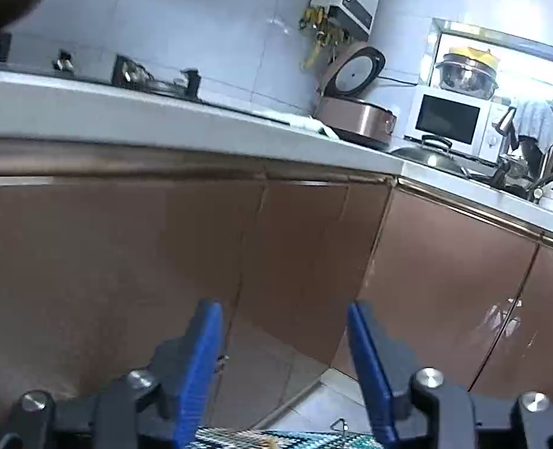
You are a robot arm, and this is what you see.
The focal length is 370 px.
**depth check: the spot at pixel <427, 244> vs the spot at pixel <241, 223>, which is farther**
The spot at pixel <427, 244>

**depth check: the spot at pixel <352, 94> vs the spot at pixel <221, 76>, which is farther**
The spot at pixel <352, 94>

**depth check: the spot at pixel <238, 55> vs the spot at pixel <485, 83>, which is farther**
The spot at pixel <485, 83>

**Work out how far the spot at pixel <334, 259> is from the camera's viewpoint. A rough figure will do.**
33 inches

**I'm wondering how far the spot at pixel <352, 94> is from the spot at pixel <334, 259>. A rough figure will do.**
39 inches

